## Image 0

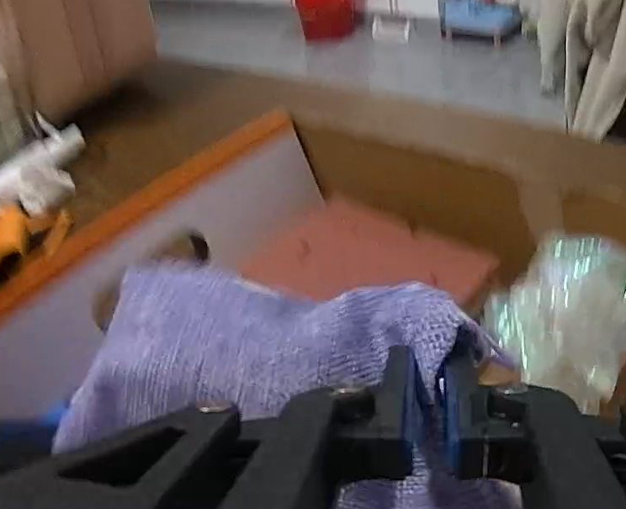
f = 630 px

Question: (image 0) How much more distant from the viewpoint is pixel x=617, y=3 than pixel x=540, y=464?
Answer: 65.4 cm

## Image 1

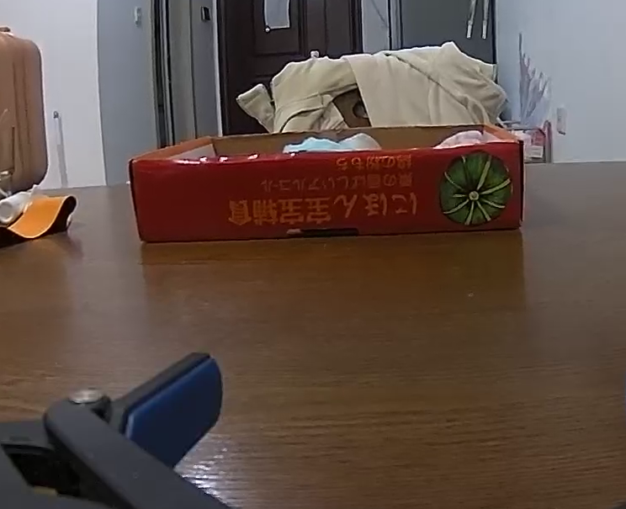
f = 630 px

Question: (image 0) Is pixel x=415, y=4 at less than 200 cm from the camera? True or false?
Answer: false

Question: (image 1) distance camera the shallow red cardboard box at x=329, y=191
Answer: 49.6 cm

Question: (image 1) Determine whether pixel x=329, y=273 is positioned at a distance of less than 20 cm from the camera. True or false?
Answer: false

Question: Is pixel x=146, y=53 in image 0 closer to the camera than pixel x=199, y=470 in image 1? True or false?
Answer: false

